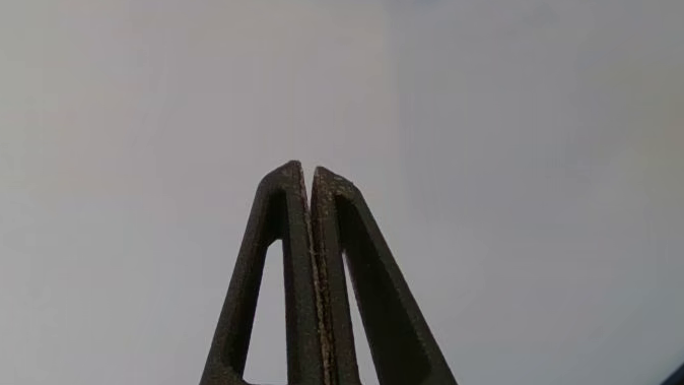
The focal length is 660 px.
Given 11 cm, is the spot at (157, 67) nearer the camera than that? no
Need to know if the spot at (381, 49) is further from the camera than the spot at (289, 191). yes
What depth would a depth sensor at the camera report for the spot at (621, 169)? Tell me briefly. 39.6 cm.
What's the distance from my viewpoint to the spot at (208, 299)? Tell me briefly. Roughly 37.6 cm from the viewpoint.
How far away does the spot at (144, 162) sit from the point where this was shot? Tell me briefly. Maybe 29.3 cm.
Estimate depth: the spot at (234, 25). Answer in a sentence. That's 26.3 cm.
